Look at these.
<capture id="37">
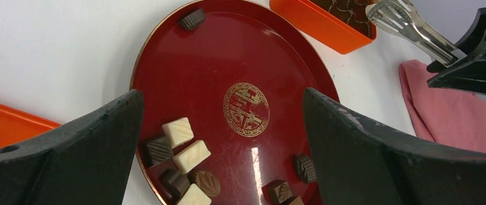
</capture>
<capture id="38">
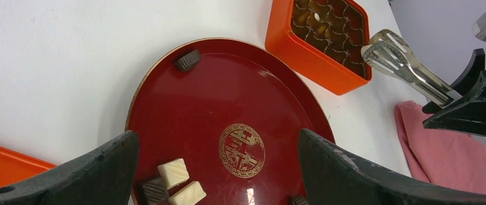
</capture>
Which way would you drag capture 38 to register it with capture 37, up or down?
up

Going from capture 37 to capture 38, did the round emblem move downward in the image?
yes

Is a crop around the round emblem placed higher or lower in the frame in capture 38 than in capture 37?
lower

